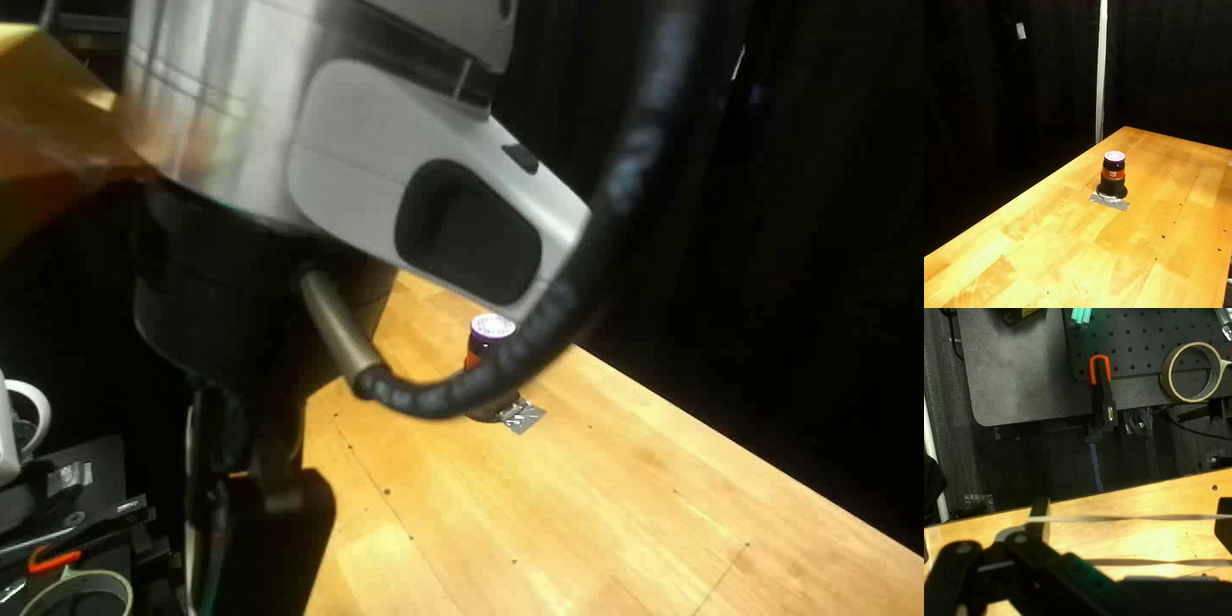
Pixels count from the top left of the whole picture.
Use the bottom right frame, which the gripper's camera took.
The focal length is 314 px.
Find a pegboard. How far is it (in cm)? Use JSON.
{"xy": [1136, 345], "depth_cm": 49.8}
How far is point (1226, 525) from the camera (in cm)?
15.0
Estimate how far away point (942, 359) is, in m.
1.191
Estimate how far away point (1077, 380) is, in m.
0.494
